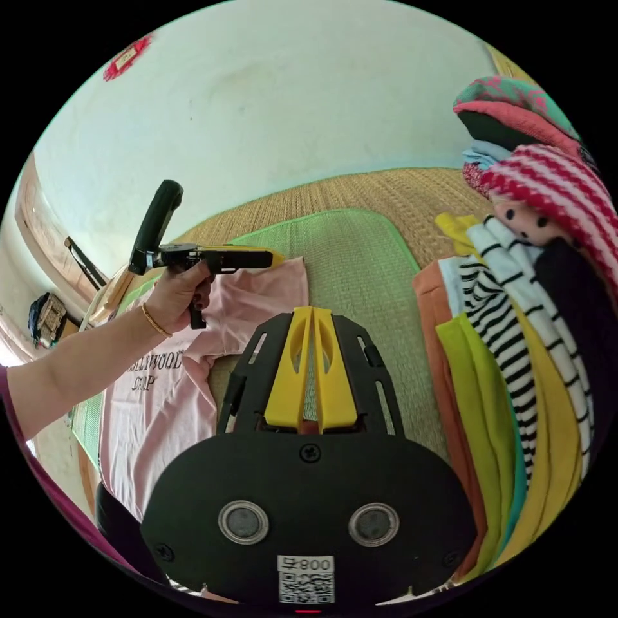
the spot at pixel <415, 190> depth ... 424 millimetres
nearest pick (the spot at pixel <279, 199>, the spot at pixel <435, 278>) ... the spot at pixel <435, 278>
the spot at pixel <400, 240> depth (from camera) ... 328 millimetres
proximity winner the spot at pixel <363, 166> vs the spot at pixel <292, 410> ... the spot at pixel <292, 410>
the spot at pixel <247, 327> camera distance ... 296 millimetres
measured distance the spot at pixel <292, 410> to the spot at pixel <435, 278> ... 202 millimetres
